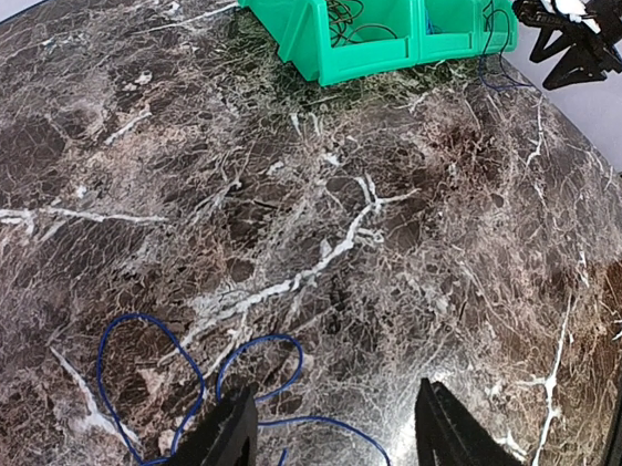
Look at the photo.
Give the horizontal offset in the image from the fingertips to the green three-compartment bin located at (420, 7). Roughly 3.3 inches right.
What's the forward offset of the green three-compartment bin located at (420, 7) from the fingertips along the tool axis? Something like 12.2 inches.
In the gripper frame, what's the up/down move from the current aim to the green plastic bin located at (289, 6)? Nudge it 4.7 inches up.
right of the claw: the green plastic bin located at (289, 6)? (Y/N) N
Depth to the green plastic bin located at (289, 6), please. Depth: 11.7 inches.
In the wrist camera, up or down from the end effector centerline, how far is the green three-compartment bin located at (420, 7)? Should be 5.0 inches up.
